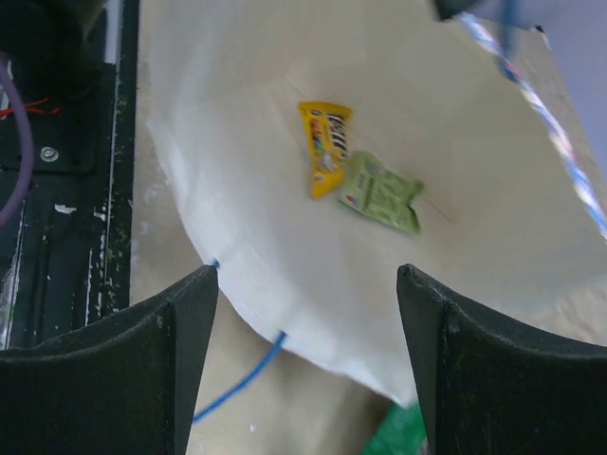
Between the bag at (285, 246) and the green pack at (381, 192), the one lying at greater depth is the green pack.
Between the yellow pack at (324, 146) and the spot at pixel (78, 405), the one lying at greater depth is the yellow pack at (324, 146).
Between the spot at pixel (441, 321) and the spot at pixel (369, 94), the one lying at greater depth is the spot at pixel (369, 94).
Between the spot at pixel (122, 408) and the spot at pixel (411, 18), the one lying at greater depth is the spot at pixel (411, 18).
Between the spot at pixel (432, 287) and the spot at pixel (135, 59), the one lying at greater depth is the spot at pixel (135, 59).
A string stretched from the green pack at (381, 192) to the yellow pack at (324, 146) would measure 9 centimeters.
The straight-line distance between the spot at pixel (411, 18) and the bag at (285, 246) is 27 centimeters.
